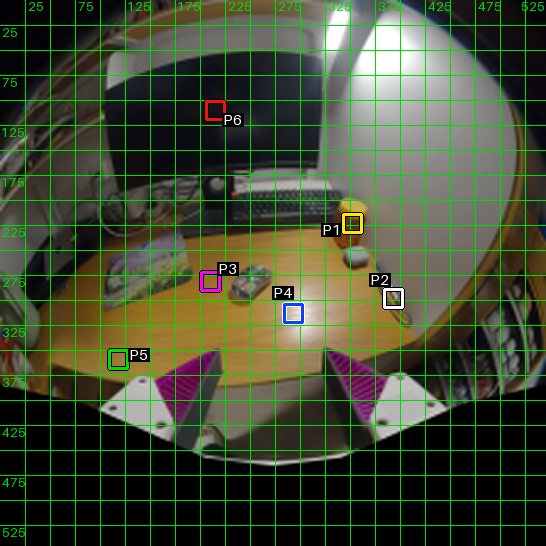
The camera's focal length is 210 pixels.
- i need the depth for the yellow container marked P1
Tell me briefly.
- Around 51.5 cm.
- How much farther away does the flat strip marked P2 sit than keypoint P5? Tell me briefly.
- About 12.5 cm further away.
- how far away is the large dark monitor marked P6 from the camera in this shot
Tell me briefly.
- Roughly 37.2 cm from the viewpoint.
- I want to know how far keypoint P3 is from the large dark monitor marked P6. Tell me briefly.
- About 40.8 cm.
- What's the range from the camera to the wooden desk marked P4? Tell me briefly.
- Depth: 43.0 cm.
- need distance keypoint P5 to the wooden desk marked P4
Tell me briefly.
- My estimate is 39.3 cm.
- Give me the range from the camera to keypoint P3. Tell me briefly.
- It's 48.0 cm away.
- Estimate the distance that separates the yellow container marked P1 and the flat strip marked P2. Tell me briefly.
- approx 21.8 cm
